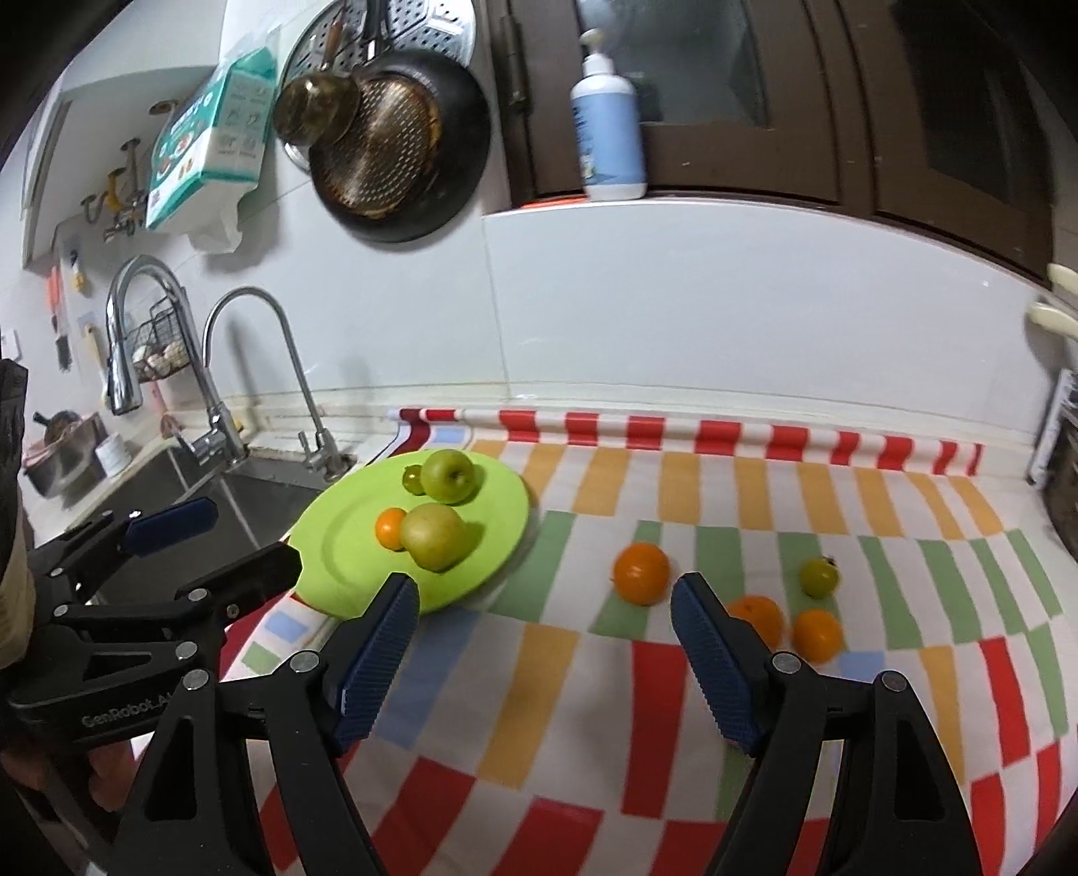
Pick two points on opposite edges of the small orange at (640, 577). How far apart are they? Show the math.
True size ≈ 3.9 cm
Edge pixels: (635, 603), (647, 543)
Size in pixels = √((647 − 635)² + (603 − 543)²) = 61 px
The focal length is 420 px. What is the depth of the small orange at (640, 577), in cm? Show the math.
Depth = focal length × true size ÷ size in pixels = 420 × 3.9 ÷ 61 = 26.9 cm
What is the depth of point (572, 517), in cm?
34.8
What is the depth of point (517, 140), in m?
0.355
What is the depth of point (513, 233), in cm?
36.0
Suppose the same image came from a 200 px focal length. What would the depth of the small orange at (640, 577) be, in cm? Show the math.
Depth = focal length × true size ÷ size in pixels = 200 × 3.9 ÷ 61 = 12.8 cm
